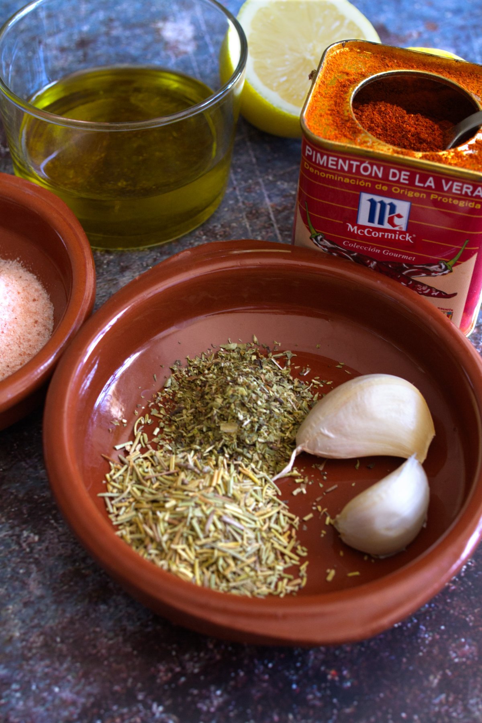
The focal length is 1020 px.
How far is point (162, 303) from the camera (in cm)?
25.8
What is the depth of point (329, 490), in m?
0.240
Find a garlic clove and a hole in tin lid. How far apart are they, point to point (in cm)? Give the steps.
Garlic clove: pixel (368, 420), depth: about 23.8 cm
Hole in tin lid: pixel (411, 110), depth: about 25.9 cm
Difference across the image: about 7.8 cm
Depth difference = 25.9 - 23.8 = 2.1 cm
Distance = sqrt(difference across the image^2 + depth difference^2) = sqrt(7.8^2 + 2.1^2) = 8.1 cm
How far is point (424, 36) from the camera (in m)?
0.361
